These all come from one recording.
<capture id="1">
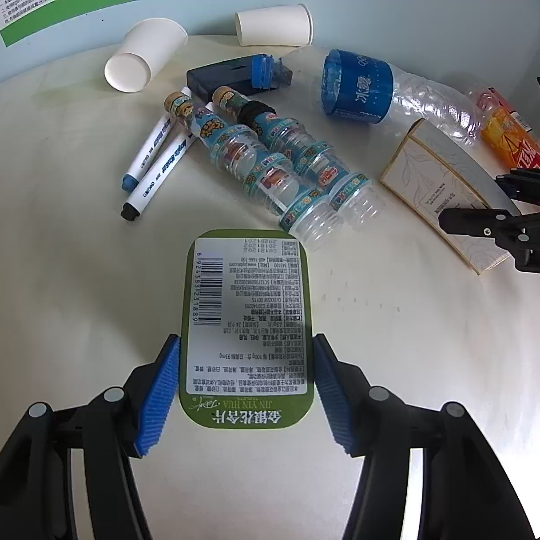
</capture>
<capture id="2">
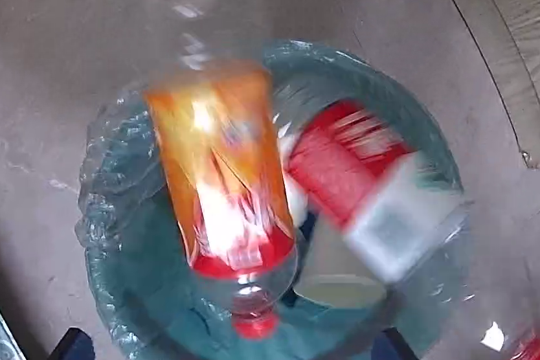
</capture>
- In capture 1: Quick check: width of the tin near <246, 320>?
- 0.054 m
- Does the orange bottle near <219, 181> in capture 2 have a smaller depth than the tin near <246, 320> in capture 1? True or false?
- False
